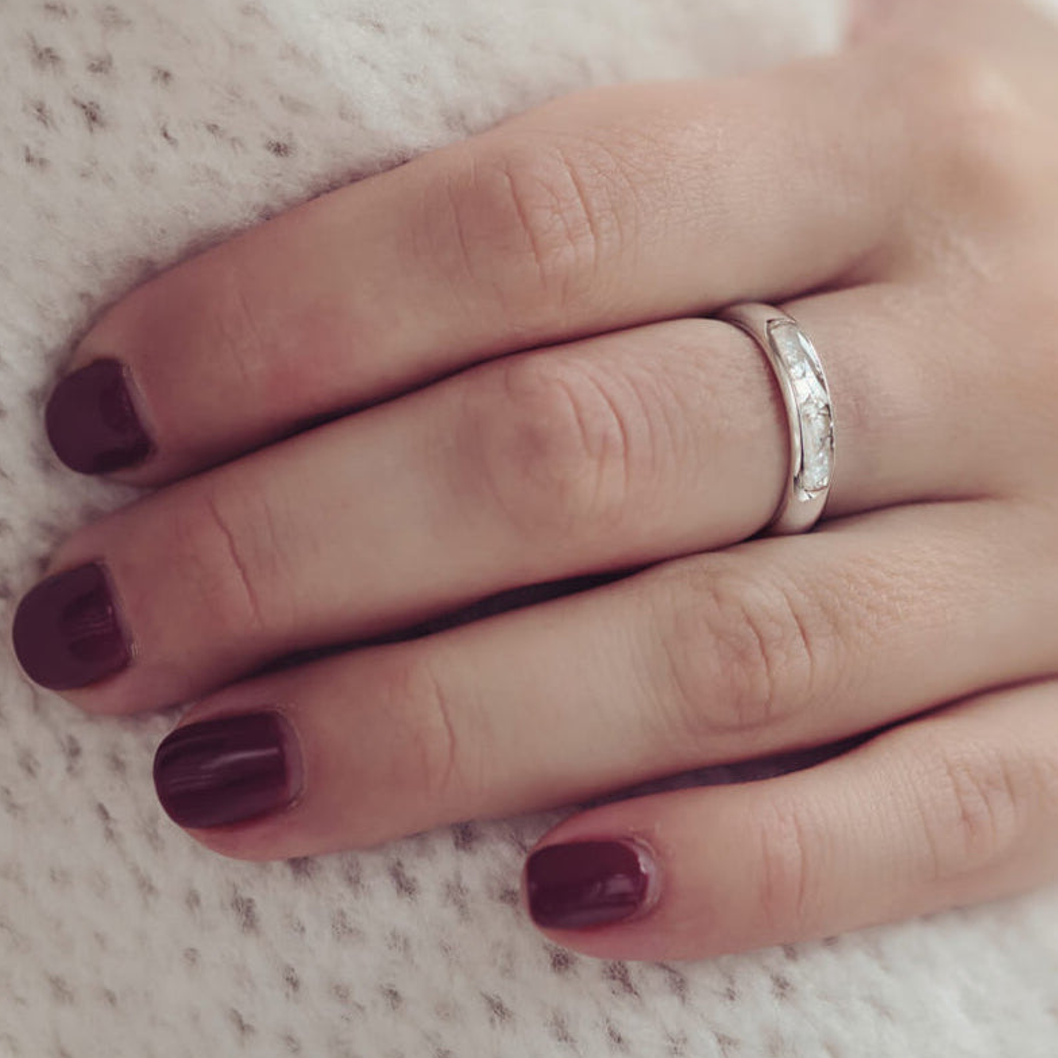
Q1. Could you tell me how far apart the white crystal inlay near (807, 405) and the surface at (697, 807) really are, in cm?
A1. My estimate is 3.4 cm.

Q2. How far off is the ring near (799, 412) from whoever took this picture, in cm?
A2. I'd say 16.1 cm.

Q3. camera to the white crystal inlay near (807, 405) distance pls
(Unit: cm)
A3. Roughly 16.2 cm from the viewpoint.

